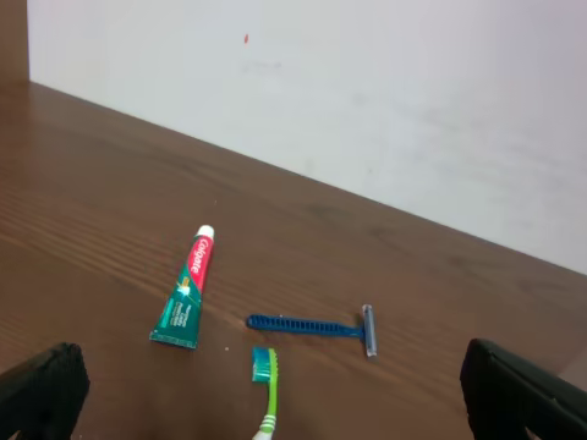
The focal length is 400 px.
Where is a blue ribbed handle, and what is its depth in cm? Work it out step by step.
Location: (259, 322)
Edges: (247, 321), (362, 331)
Size in the image = sqrt((362 - 247)^2 + (331 - 321)^2) = 115 px
Actual size ≈ 10.4 cm
Depth = focal length * actual size / size in the image = 400 * 10.4 / 115 = 36.2 cm
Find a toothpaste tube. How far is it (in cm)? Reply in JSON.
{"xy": [176, 330], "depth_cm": 29.7}
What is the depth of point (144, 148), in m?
0.57
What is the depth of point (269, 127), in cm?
60.6
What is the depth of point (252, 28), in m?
0.55
